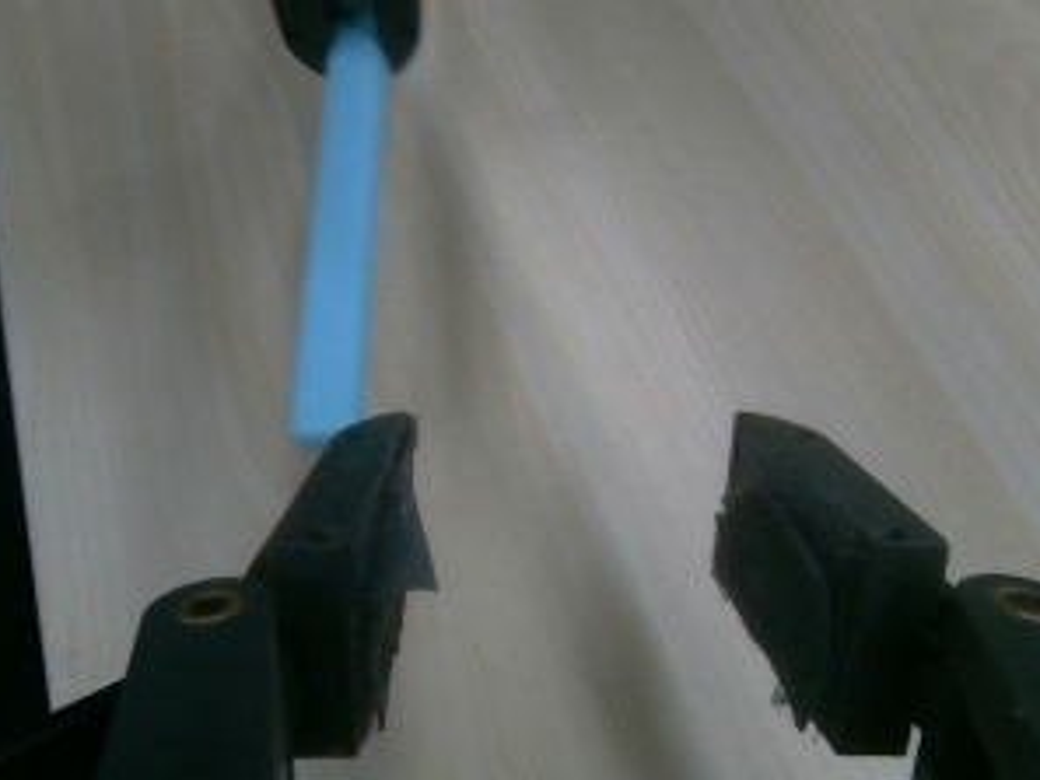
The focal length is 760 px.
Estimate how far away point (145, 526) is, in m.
0.156
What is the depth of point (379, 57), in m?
0.147
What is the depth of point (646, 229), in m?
0.173
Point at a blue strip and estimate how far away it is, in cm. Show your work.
Location: (351, 141)
Endpoints: (315, 227), (377, 232)
Apparent size = √((377 − 315)² + (232 − 227)²) = 62 px
Real size ≈ 1.1 cm
Depth = focal length × real size / apparent size = 760 × 1.1 / 62 = 13.5 cm
